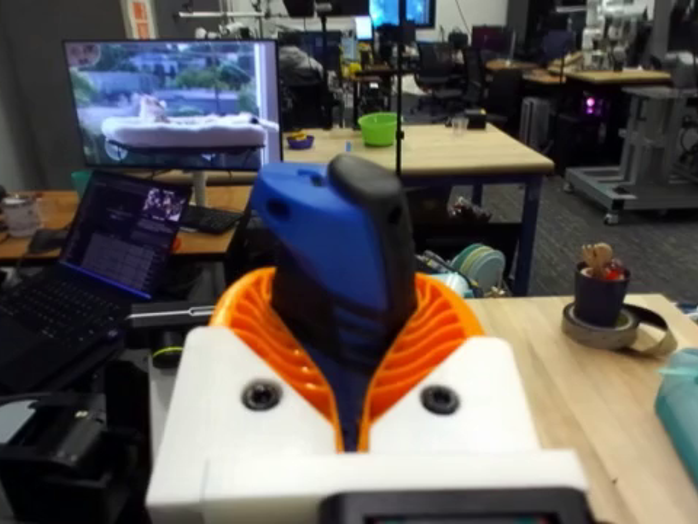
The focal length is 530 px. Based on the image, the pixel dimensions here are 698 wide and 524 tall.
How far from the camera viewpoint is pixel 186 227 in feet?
4.989

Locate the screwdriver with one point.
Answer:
[335,255]

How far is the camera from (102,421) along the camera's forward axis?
38.3 cm

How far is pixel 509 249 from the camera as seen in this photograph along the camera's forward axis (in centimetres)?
229.7

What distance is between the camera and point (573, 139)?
4.158m

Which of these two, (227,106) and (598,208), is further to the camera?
(598,208)

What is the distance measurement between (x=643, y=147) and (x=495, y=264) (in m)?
2.899

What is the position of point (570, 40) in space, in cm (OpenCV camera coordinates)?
(175.5, -176.1, 423.7)

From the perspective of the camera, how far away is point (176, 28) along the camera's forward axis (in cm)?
386.7

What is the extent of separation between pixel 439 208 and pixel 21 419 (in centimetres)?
236.7

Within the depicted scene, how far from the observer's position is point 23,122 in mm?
2793

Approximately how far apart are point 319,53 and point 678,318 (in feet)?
12.208

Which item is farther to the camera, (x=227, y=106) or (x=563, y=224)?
(x=563, y=224)

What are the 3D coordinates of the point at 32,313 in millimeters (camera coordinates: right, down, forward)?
(-580, 95, 960)

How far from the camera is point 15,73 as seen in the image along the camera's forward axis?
2542mm

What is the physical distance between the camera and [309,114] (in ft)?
12.015

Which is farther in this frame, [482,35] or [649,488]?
[482,35]

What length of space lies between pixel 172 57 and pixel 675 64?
3.415 m
